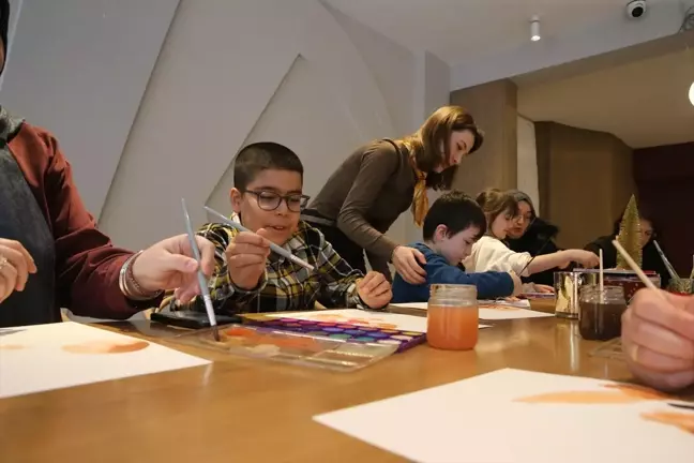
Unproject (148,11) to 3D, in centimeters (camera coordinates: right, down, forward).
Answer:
(-73, -81, 199)

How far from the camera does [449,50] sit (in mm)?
3434

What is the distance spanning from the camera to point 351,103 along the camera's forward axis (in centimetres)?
292

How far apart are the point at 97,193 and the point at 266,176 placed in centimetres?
84

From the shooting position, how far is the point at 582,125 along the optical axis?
5.00 m

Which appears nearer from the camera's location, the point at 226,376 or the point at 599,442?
the point at 599,442

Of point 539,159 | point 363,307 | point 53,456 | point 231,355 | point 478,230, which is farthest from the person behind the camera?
point 539,159

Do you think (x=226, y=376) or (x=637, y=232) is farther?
(x=637, y=232)

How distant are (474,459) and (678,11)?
325cm

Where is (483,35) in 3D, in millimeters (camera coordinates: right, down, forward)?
(810, -1160, 3215)

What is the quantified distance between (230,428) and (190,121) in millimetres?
1945

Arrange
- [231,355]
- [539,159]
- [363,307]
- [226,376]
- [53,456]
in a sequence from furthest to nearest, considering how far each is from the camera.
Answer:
[539,159]
[363,307]
[231,355]
[226,376]
[53,456]

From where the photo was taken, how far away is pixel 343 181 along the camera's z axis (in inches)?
71.0

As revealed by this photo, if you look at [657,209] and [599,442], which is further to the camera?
[657,209]

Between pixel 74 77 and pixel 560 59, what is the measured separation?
2.62m

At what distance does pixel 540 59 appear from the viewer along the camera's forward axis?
10.7ft

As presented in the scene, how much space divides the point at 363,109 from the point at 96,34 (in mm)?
1500

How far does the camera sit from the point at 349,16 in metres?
2.97

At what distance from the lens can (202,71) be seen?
7.16ft

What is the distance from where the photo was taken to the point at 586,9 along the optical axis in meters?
2.88

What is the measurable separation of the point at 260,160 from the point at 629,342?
102cm

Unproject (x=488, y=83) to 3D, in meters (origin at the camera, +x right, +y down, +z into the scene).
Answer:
(0.92, -0.96, 3.50)

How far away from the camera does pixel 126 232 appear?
1.95 m
